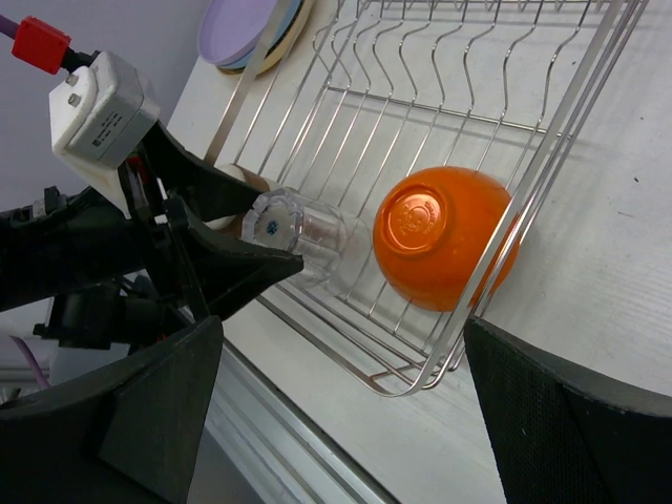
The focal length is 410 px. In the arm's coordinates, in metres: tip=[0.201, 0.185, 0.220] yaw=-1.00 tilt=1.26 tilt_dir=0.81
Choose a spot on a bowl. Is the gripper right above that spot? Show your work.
Bowl: at (441, 236)
Where the gripper would land: (449, 335)
Gap right in the picture ≈ -0.012 m
Gap up in the picture ≈ 0.067 m
Picture right, in the arm's axes = (cos(yaw), sin(yaw)) = (cos(-1.00), sin(-1.00)) = (0.540, -0.841)
Picture up, in the arm's axes = (-sin(yaw), cos(yaw)) = (0.841, 0.540)
Move = gap right × picture right + gap up × picture up = -0.012 × (0.540, -0.841) + 0.067 × (0.841, 0.540) = (0.050, 0.046) m
Goal = tip + move = (0.201, 0.185) + (0.050, 0.046) = (0.251, 0.231) m
Distance to move = √(0.050² + 0.046²) = 0.068 m
Lined up (within 0.02 m)? 0.068 ≥ 0.02, so no
